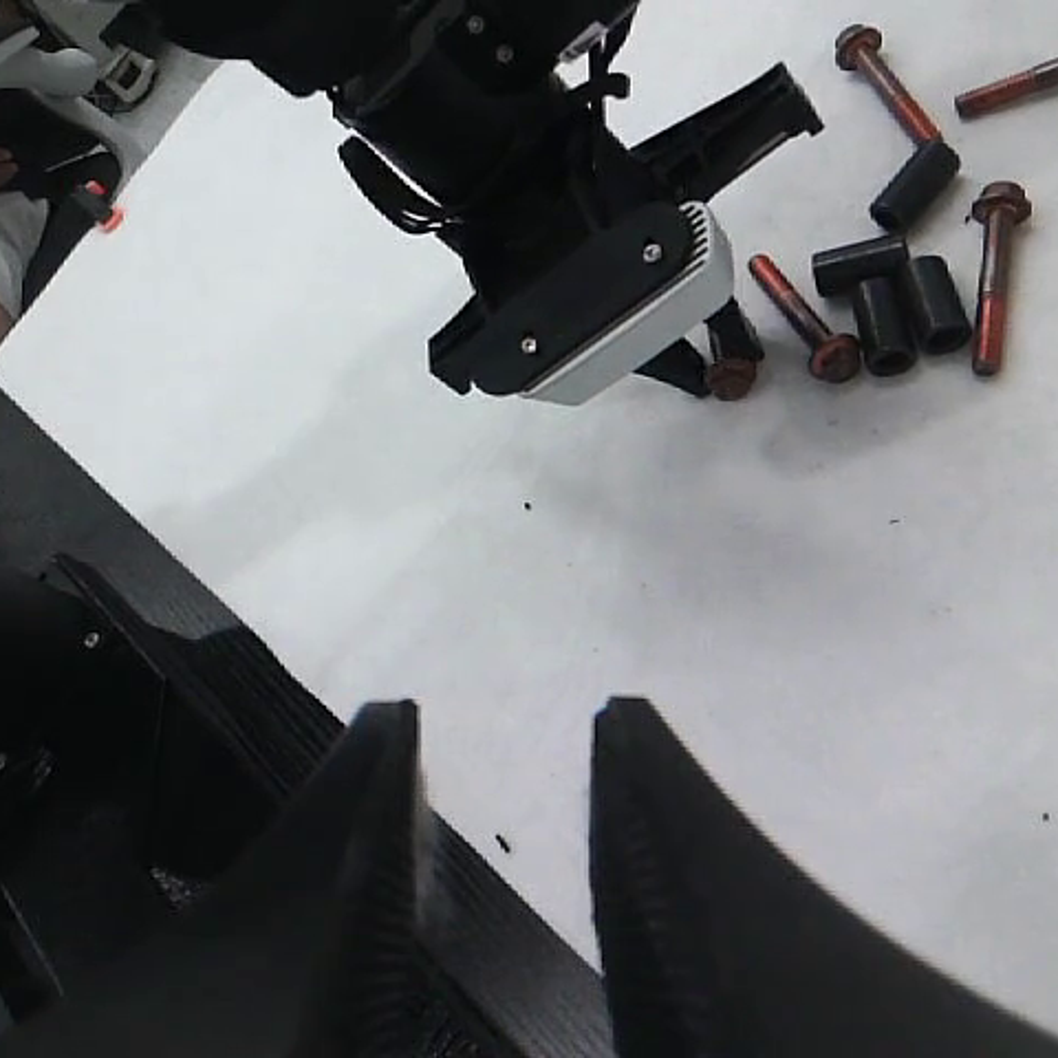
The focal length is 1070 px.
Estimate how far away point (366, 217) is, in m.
0.602
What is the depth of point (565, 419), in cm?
47.1
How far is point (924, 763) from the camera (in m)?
0.342
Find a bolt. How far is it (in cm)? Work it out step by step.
Position in the image: (1003, 208)
Endpoints: (1001, 184), (1001, 369)
Size in the image = 369 - 184 = 185 px
Real size ≈ 6.9 cm
Depth = focal length * real size / size in the image = 1070 * 6.9 / 185 = 39.9 cm
